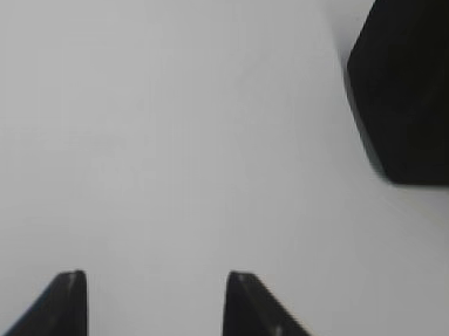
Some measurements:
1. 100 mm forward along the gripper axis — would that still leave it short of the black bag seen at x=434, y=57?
yes
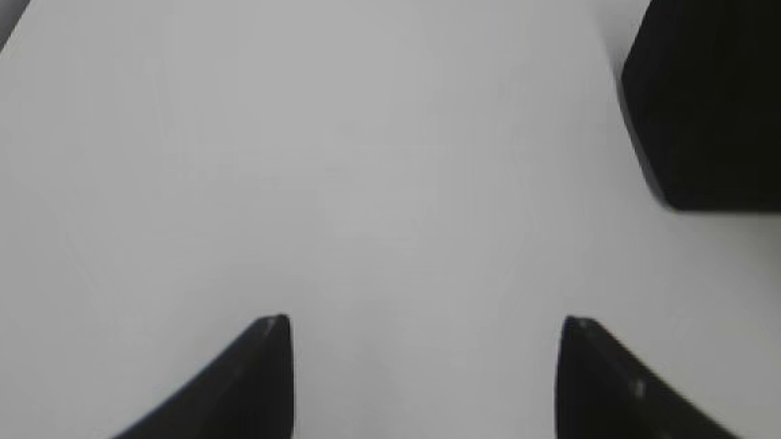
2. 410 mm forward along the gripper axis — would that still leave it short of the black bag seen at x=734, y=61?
no
